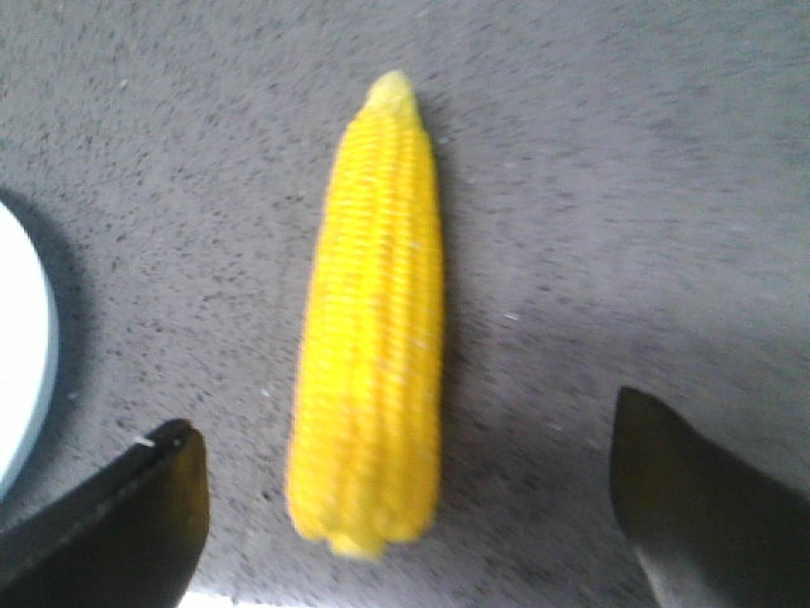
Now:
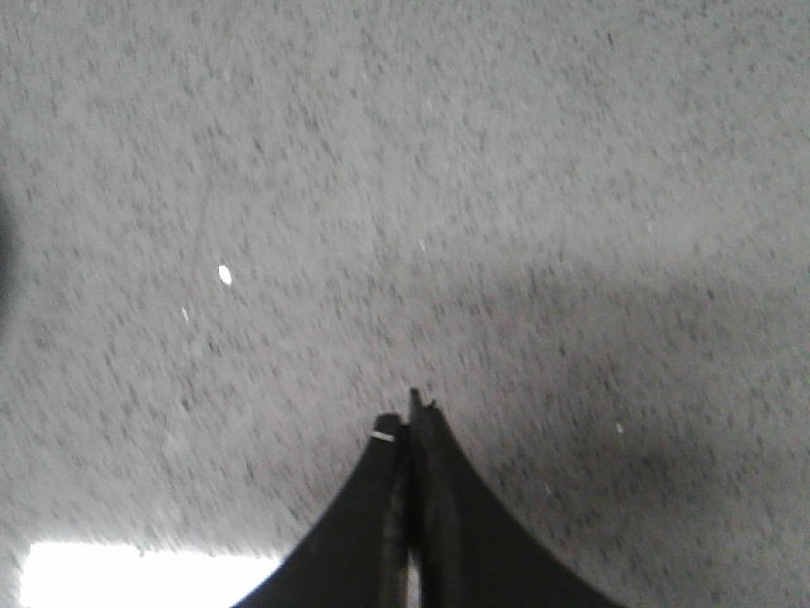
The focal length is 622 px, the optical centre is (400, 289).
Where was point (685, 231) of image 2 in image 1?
[804, 297]
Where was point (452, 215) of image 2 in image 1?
[539, 284]
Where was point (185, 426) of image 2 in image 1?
[259, 517]
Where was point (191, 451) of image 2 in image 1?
[265, 546]
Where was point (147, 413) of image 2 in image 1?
[219, 502]
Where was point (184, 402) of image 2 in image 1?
[257, 490]
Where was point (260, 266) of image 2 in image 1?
hidden
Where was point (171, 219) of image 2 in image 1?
[246, 294]
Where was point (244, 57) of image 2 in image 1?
[319, 128]
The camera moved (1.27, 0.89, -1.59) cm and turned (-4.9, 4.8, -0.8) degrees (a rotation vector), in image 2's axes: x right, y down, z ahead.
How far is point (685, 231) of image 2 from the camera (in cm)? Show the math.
Same point in image 1: (804, 297)
Lens distortion: small
Without the rotation = (804, 297) rotated by (4.9, -4.8, 0.8) degrees = (735, 250)
Shift in x = 735 - 685 = 50 px
Pixels from centre = 735 - 400 = 335 px
Depth = (focal length * move right - pixels from centre * move ahead) / shift = (622 * 1.27 - 335 * (-1.59)) / 50 = (789.94 - (-532.65)) / 50 = 1322.59 / 50 = 26.5 cm
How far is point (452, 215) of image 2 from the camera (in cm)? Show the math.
Same point in image 1: (539, 284)
Lens distortion: small
Without the rotation = (539, 284) rotated by (4.9, -4.8, 0.8) degrees = (486, 233)
Shift in x = 486 - 452 = 34 px
Pixels from centre = 486 - 400 = 86 px
Depth = (focal length * move right - pixels from centre * move ahead) / shift = (622 * 1.27 - 86 * (-1.59)) / 34 = (789.94 - (-136.74)) / 34 = 926.68 / 34 = 27.3 cm
